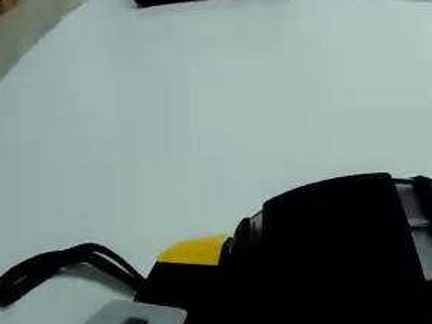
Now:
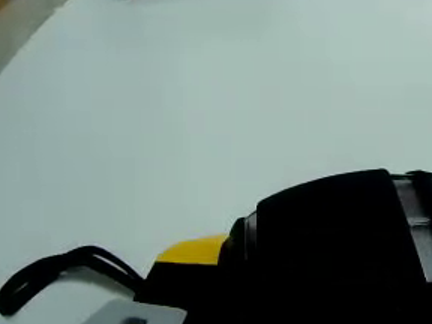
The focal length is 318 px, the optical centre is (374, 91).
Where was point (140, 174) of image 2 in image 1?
[144, 178]
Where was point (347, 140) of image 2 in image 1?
[351, 153]
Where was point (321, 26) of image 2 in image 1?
[329, 43]
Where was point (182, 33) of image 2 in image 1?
[191, 45]
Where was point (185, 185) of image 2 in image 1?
[189, 190]
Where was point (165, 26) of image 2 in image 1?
[175, 37]
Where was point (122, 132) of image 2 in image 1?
[128, 137]
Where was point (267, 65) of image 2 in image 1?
[275, 79]
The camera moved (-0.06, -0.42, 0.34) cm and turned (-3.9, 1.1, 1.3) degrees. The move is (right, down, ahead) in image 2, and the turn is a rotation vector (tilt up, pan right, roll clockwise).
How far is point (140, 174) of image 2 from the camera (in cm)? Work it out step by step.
Match in image 1: (144, 178)
Lens distortion: too large to triangulate
Estimated depth ≈ 14.4 cm
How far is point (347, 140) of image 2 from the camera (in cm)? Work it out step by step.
Match in image 1: (351, 153)
Lens distortion: small
Without the rotation = (351, 153) rotated by (3.9, -1.1, -1.3) degrees = (346, 131)
Shift in y = 131 − 140 = -9 px, too small to triangulate
Estimated depth ≈ 19.2 cm
